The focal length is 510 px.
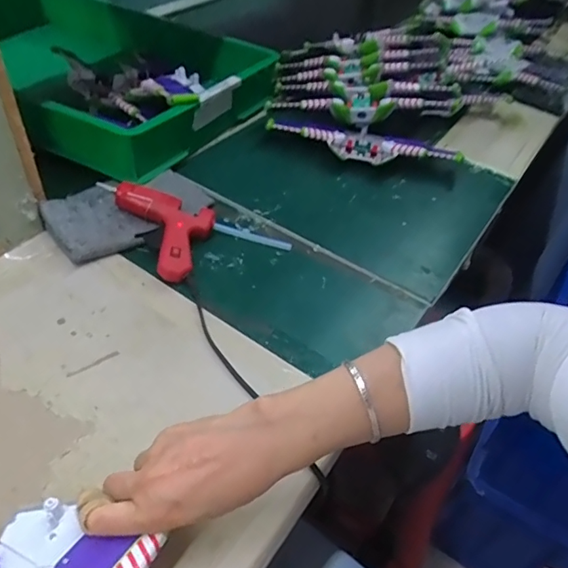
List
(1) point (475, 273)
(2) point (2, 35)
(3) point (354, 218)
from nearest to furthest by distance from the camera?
(3) point (354, 218), (2) point (2, 35), (1) point (475, 273)

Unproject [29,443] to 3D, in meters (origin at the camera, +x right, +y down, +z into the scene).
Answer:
(-0.207, 0.129, 0.416)

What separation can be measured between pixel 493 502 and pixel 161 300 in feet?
2.246

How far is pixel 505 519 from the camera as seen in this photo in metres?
0.881

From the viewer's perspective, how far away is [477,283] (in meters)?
1.257

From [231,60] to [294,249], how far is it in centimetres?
44.4

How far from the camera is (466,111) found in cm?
97.1

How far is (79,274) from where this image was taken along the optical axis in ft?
1.825

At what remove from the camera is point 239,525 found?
38.0 cm

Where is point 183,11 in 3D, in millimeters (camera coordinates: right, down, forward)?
(-229, -620, 1165)

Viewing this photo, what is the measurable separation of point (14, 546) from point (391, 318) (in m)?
0.391

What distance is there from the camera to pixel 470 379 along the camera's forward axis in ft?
1.127

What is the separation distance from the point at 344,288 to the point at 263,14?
0.973 meters

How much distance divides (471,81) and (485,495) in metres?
0.761

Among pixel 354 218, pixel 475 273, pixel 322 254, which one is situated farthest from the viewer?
pixel 475 273

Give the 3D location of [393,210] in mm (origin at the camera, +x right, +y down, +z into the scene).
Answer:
(149, -100, 692)

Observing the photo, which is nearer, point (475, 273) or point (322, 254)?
point (322, 254)

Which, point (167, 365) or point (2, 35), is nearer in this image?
point (167, 365)

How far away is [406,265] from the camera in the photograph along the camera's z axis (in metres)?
0.616

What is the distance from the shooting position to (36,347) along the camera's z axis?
0.481m

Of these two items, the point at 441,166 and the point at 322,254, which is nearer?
the point at 322,254

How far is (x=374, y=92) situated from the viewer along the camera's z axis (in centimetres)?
78.3

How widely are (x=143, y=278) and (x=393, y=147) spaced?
410 mm
